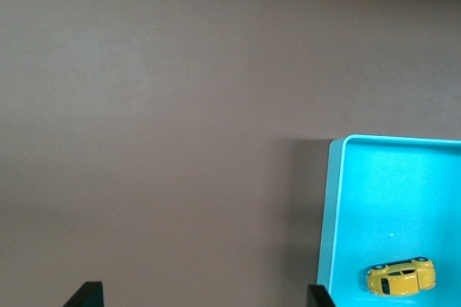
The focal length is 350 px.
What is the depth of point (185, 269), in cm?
57.4
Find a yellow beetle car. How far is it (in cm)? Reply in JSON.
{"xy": [406, 277], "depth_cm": 52.7}
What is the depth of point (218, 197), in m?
0.559
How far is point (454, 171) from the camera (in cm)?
54.2
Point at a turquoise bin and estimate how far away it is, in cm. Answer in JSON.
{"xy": [406, 198], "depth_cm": 54.9}
